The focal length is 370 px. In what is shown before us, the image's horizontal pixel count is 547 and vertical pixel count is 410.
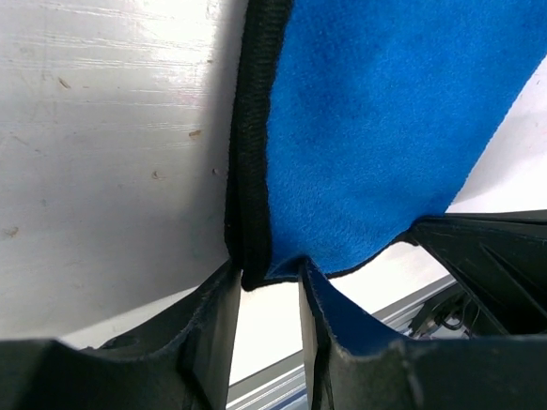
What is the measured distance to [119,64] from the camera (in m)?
0.082

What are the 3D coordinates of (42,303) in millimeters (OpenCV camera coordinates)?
(-70, 30, 114)

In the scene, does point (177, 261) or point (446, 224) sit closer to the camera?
point (177, 261)

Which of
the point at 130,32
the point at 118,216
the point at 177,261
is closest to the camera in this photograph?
the point at 130,32

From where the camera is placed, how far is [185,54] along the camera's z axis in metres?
0.087

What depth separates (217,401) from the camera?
0.099 metres

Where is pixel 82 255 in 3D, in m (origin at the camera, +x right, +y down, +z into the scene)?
(-0.056, 0.015, 0.110)

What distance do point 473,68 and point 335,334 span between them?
0.410 feet

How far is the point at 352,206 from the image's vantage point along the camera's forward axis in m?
0.159

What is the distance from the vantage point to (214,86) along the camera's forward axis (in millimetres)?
96

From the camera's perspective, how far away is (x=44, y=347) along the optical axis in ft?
0.115

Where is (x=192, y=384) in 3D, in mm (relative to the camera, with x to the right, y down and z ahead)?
(-16, 35, 73)

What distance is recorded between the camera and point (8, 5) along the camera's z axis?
0.066 m

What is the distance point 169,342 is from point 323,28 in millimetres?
82

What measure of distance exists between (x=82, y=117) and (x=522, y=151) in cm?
27.0

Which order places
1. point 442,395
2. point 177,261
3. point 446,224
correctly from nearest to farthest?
1. point 442,395
2. point 177,261
3. point 446,224

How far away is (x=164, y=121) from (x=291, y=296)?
131 millimetres

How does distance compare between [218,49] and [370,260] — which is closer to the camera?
[218,49]

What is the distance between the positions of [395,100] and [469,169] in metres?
0.100

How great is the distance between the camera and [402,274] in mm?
283

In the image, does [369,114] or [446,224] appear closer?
[369,114]

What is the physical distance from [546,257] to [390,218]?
7.5 cm

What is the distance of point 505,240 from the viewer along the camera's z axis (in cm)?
18.0
